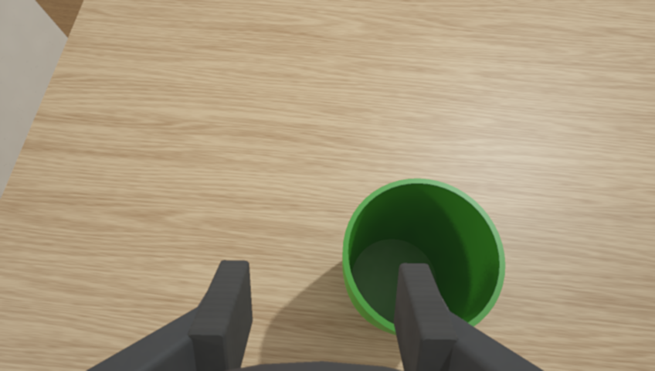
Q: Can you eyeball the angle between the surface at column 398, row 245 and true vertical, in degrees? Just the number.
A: 90
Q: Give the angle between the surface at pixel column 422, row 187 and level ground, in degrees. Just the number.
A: 89
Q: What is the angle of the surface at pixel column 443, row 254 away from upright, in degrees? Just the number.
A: 5
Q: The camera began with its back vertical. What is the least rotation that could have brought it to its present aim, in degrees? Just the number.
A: 69
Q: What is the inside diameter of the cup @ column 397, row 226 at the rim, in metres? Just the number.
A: 0.059
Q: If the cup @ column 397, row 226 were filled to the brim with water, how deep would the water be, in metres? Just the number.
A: 0.079
